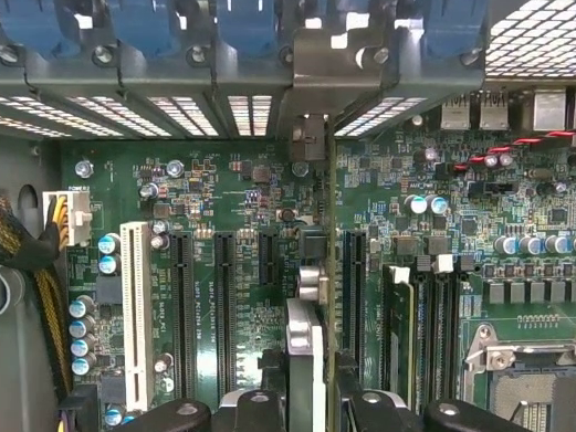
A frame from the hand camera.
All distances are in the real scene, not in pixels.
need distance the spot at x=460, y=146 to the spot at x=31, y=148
0.19 meters
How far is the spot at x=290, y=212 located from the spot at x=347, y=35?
0.12 meters
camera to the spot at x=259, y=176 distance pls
0.21 meters
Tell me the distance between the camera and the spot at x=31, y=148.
0.18 meters
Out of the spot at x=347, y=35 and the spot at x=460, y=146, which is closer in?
The spot at x=347, y=35
